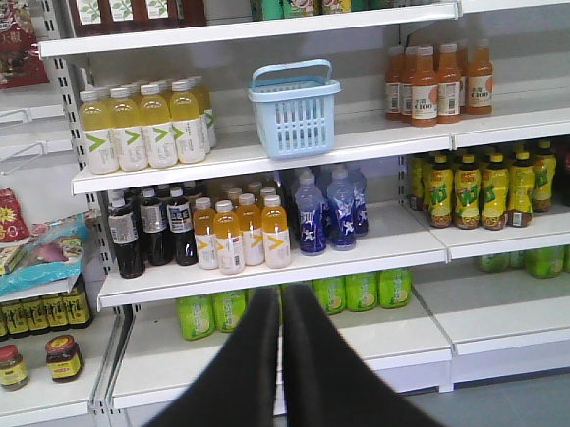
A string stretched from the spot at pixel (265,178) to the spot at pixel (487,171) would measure 0.57 m.
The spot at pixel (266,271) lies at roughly 1.24 m from the camera.
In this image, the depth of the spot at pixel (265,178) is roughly 1.33 m.
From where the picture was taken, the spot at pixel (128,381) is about 1.28 m away.
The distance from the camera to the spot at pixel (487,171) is 1.22 m.
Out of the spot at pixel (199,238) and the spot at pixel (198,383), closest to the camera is the spot at pixel (198,383).
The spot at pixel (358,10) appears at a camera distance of 1.15 m.
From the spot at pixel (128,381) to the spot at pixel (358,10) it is 1.10 m.
